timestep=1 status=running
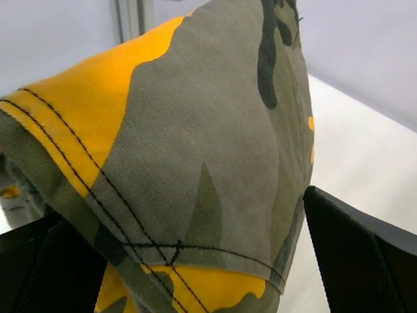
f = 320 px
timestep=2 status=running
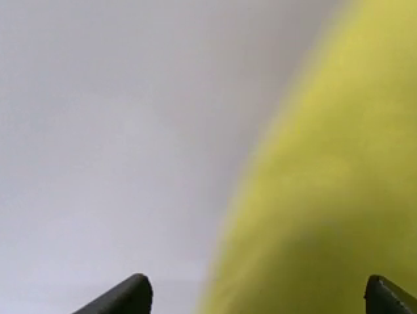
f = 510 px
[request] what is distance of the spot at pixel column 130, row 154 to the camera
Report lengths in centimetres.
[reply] 29.8 centimetres
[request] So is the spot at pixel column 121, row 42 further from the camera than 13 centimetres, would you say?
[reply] Yes
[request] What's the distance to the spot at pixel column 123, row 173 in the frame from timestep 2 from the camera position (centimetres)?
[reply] 30.7 centimetres
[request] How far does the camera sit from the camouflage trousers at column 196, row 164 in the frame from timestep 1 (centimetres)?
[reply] 13.3 centimetres
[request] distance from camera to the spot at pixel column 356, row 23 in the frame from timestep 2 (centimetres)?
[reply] 25.5 centimetres
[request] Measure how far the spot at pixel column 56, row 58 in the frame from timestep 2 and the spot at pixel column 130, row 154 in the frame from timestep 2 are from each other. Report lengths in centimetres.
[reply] 7.1 centimetres
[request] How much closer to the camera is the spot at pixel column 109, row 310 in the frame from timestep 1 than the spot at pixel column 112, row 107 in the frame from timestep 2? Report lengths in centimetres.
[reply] 12.4 centimetres
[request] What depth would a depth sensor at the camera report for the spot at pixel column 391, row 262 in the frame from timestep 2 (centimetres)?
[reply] 21.9 centimetres
